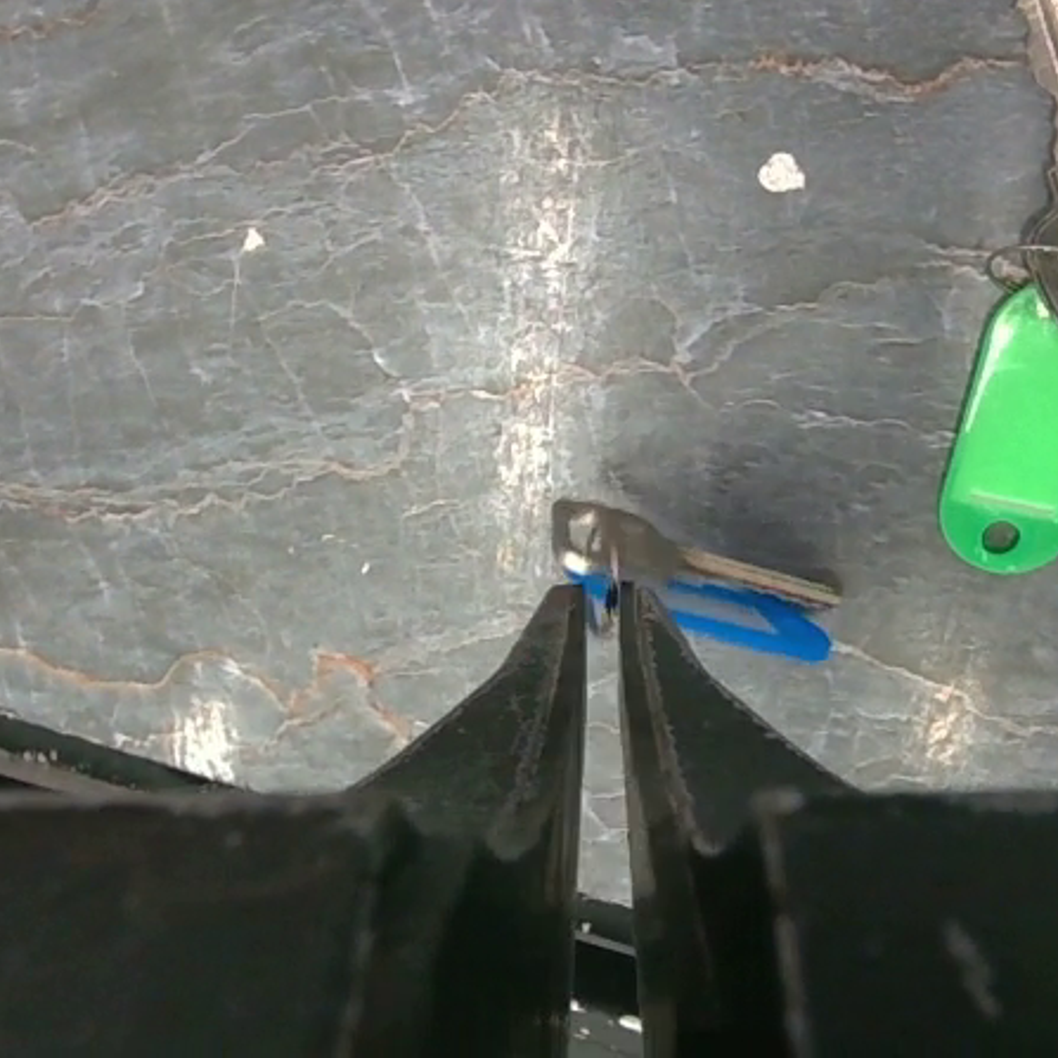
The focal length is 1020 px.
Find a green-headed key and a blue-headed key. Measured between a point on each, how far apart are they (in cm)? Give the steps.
Green-headed key: at (1049, 377), depth ≈ 15.8 cm
Blue-headed key: at (734, 602), depth ≈ 18.4 cm
Gap in the image plane ≈ 5.9 cm
Depth gap = 18.4 − 15.8 = 2.6 cm
Distance = √(gap in the image plane² + depth gap²) = √(5.9² + 2.6²) = 6.4 cm
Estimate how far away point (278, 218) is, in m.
0.187
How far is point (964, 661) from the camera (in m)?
0.179
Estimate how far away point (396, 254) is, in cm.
18.4
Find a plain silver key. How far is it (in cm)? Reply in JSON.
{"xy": [609, 543], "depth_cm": 18.6}
